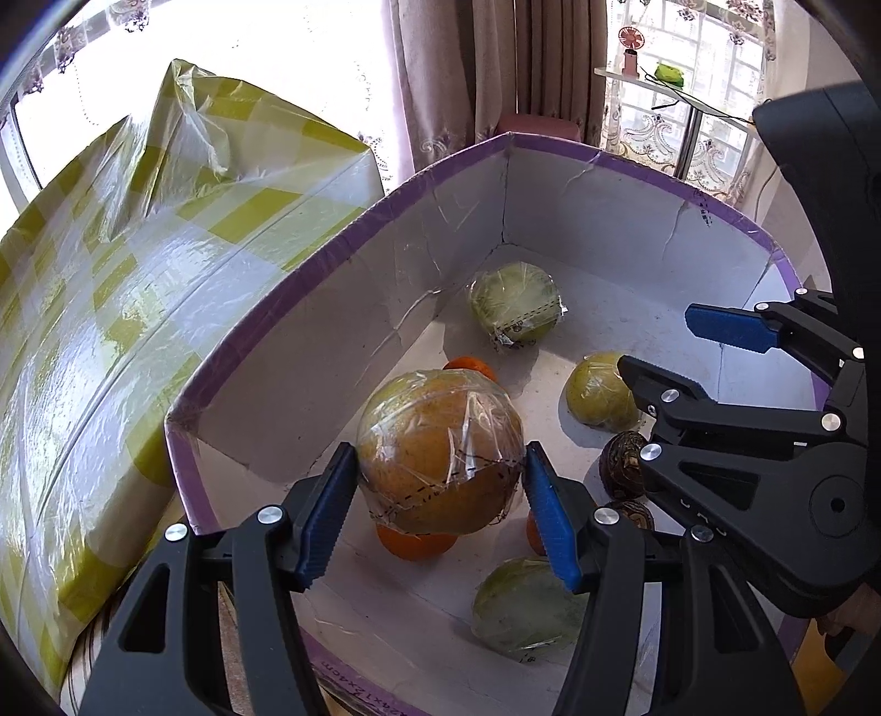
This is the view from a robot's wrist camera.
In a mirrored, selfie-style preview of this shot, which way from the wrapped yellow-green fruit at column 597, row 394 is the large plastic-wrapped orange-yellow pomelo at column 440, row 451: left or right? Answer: right
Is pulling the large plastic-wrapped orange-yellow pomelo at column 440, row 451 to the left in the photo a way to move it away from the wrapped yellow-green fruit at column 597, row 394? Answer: yes
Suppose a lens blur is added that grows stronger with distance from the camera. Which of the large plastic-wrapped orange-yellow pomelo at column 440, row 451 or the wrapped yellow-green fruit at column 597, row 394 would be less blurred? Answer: the large plastic-wrapped orange-yellow pomelo
